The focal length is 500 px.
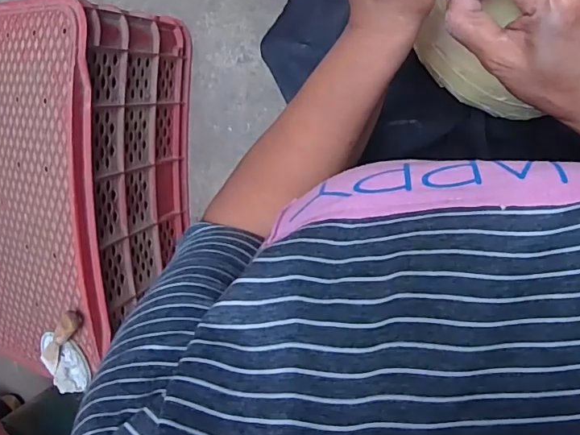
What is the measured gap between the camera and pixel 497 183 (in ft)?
0.688

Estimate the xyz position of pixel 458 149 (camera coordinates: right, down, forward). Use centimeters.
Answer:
(12.7, -5.0, 35.7)

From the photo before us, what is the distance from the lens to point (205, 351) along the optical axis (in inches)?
7.52

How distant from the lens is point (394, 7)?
0.224 m

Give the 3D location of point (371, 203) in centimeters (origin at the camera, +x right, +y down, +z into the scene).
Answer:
(3.7, -0.6, 22.3)

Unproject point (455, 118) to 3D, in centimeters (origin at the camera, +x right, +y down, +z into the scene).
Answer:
(13.4, -8.0, 38.0)

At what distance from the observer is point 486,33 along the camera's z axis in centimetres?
21.4

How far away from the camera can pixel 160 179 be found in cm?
86.3

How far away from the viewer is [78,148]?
640mm

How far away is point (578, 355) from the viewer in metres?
0.160

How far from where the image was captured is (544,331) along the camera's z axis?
0.552 feet

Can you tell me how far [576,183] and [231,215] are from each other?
21.1 cm

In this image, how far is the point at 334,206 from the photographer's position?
9.07 inches

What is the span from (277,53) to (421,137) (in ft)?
0.549

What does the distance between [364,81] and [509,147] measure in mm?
170
